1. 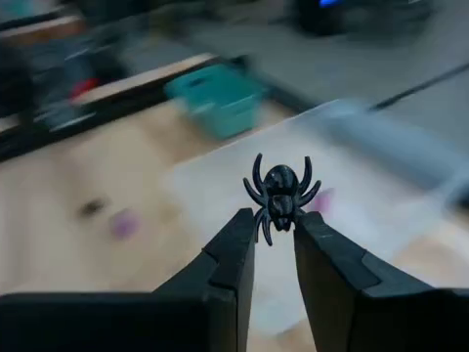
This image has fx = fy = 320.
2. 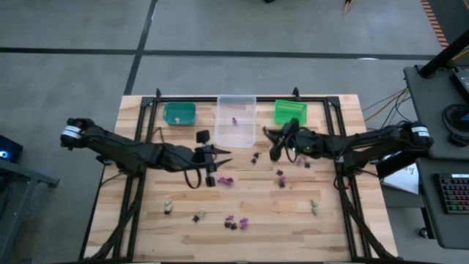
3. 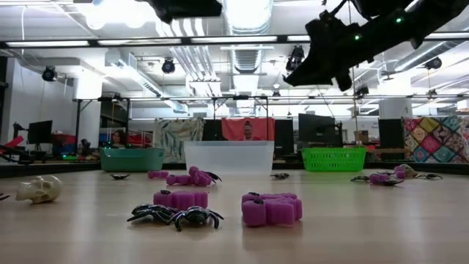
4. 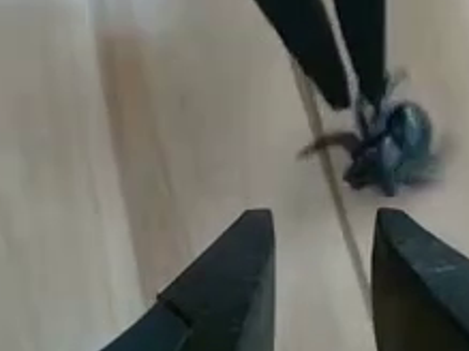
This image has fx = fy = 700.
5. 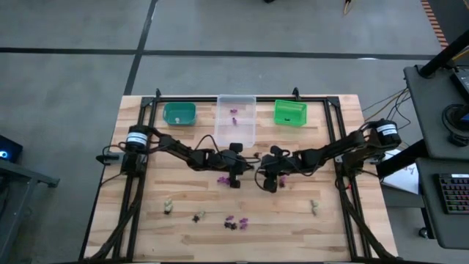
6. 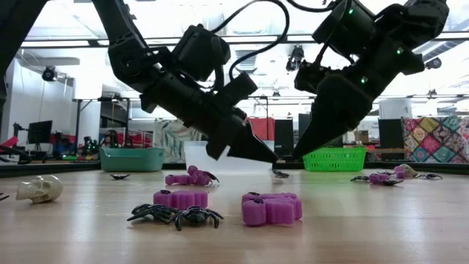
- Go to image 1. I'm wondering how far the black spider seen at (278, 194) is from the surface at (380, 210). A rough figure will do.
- 270 mm
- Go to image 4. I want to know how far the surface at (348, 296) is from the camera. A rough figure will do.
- 141 mm
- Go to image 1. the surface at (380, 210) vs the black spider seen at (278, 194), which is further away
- the surface at (380, 210)
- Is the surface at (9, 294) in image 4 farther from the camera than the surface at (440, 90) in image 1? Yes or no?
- no
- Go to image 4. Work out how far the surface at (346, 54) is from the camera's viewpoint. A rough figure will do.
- 120 mm
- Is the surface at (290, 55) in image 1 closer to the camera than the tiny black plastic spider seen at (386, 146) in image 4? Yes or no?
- no
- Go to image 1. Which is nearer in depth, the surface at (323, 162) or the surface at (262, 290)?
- the surface at (262, 290)
